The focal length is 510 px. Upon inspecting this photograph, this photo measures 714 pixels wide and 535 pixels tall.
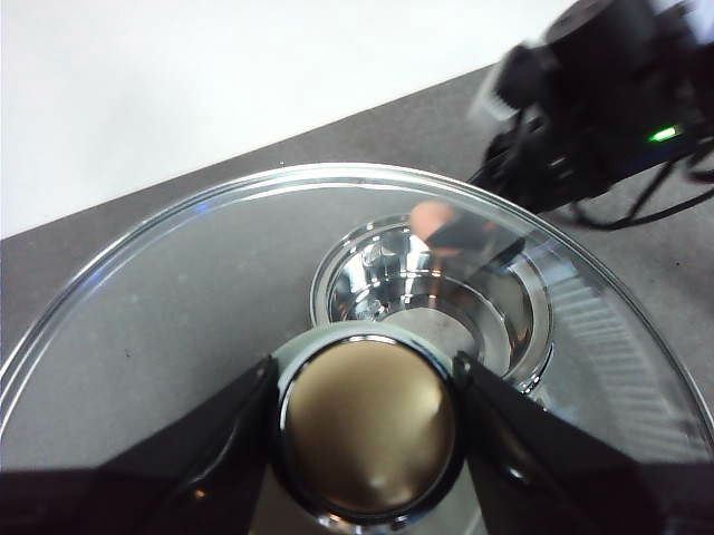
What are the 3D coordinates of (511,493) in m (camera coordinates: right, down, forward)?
(0.027, 0.041, 0.093)

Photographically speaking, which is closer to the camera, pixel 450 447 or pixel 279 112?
pixel 450 447

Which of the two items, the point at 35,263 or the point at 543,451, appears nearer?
the point at 543,451

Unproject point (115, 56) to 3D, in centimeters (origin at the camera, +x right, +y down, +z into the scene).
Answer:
(-32.2, -27.4, 65.7)

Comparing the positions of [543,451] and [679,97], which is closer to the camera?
[543,451]

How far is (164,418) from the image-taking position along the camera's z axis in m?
0.568

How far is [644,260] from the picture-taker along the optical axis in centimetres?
69.9

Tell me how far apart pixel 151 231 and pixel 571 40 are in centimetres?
25.0

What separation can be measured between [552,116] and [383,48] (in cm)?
61.6

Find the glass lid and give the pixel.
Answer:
[169,323]

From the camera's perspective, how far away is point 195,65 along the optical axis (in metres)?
0.721

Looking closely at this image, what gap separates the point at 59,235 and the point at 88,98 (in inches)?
8.31

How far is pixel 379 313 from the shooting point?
57.1 cm

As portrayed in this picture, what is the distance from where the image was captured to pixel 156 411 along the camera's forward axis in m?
0.572

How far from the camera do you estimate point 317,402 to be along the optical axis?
10.8cm

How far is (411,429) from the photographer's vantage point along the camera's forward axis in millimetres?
106

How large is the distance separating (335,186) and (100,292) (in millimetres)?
110

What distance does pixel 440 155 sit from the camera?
85.4cm
